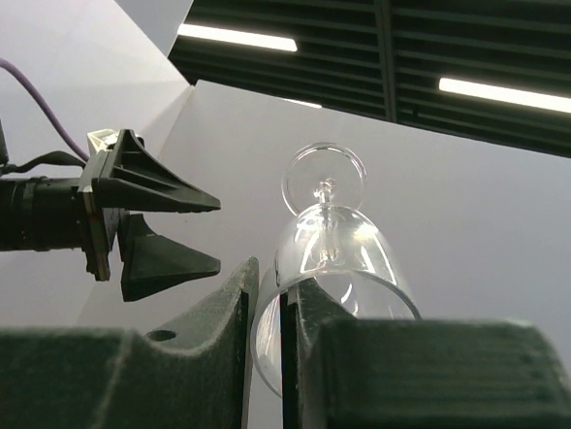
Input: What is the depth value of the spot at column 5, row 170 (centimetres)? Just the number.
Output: 27.4
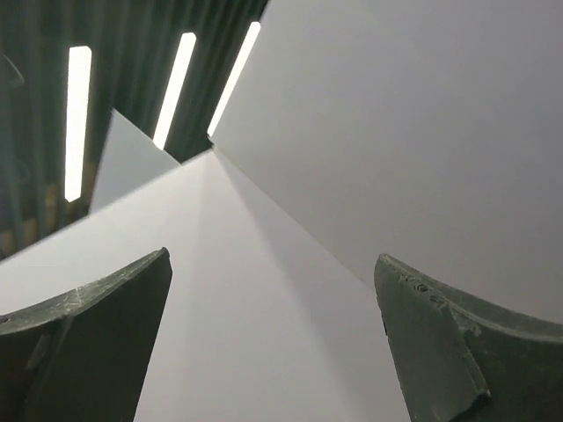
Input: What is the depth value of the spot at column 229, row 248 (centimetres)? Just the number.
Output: 63.9
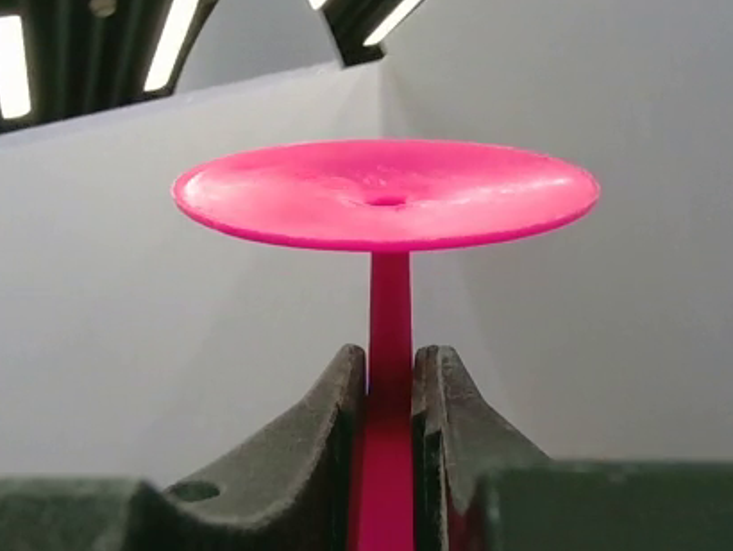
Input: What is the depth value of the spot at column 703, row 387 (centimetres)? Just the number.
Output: 68.9
